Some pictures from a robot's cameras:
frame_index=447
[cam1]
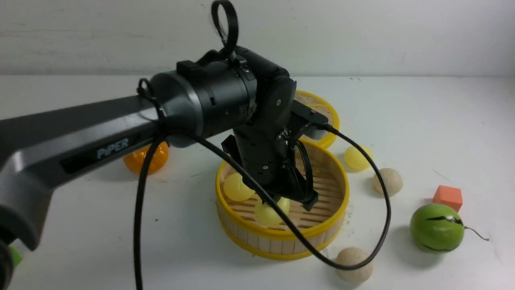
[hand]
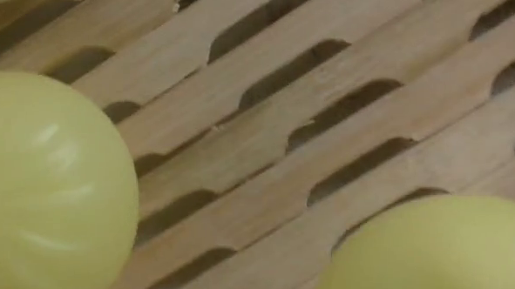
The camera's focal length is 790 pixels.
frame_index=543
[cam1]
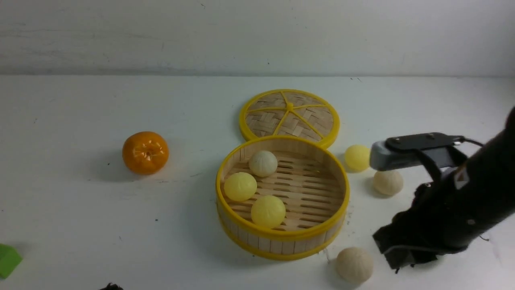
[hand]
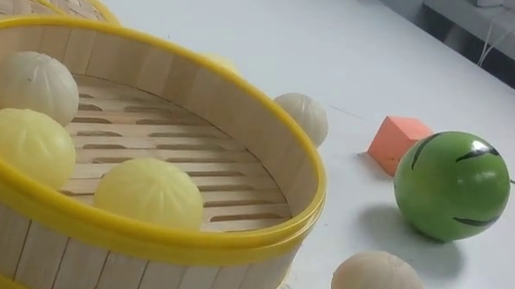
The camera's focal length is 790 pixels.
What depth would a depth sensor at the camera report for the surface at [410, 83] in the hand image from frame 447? 19.1 centimetres.
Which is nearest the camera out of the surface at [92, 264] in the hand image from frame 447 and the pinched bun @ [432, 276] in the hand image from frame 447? The pinched bun @ [432, 276] in the hand image from frame 447.
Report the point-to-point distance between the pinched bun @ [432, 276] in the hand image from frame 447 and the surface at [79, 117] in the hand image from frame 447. 7.8 centimetres.
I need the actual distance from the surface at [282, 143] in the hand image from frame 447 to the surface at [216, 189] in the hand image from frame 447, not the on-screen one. 1.9 centimetres.
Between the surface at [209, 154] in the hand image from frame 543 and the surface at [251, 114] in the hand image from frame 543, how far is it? 4.1 centimetres.
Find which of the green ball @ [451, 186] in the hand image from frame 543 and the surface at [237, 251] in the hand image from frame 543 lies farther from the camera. The green ball @ [451, 186] in the hand image from frame 543.
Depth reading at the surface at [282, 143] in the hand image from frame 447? 19.0 centimetres.
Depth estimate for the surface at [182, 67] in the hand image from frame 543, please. 51.6 centimetres.
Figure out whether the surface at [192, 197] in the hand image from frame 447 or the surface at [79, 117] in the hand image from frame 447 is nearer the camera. The surface at [79, 117] in the hand image from frame 447.
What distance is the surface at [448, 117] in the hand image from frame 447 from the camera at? 19.2 centimetres.
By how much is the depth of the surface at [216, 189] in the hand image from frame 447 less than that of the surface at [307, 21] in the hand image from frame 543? 71.8 centimetres.
